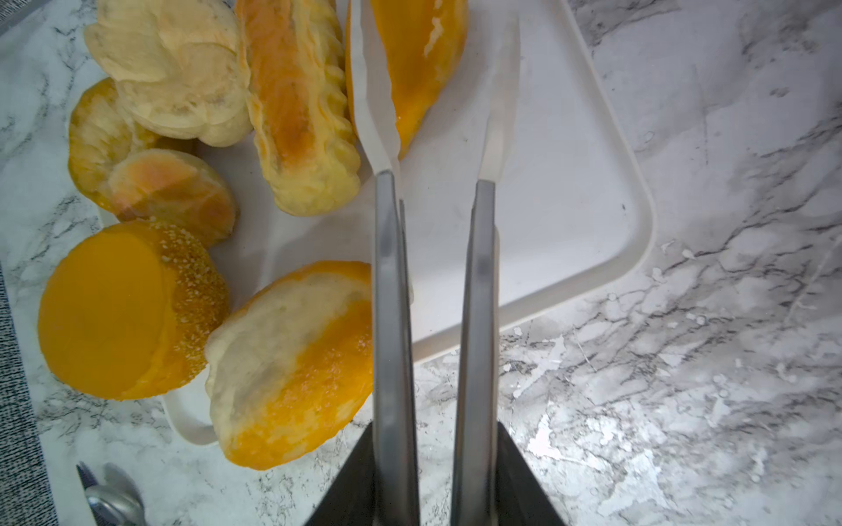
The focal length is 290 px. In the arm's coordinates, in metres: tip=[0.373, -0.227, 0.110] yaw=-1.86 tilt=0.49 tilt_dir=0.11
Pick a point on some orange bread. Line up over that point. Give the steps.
Orange bread: pixel (287, 386)
Where the gripper would land: (430, 434)
Offset right in the image ≈ -0.081 m
Offset up in the image ≈ -0.005 m (measured in the arm's xy plane; from this camera angle, the point appears above the landing spot)
Image right, in the arm's axes = (cos(yaw), sin(yaw)) = (cos(-1.86), sin(-1.86)) = (-0.285, -0.958)
Image up, in the arm's axes = (-sin(yaw), cos(yaw)) = (0.958, -0.285)
Move = offset right × image right + offset up × image up = -0.081 × (-0.285, -0.958) + (-0.005) × (0.958, -0.285) = (0.018, 0.079) m
Goal = tip + move = (0.373, -0.227) + (0.018, 0.079) = (0.391, -0.148) m
Length of the move = √(0.018² + 0.079²) = 0.081 m
Already lined up (within 0.02 m)? 0.081 ≥ 0.02, so no
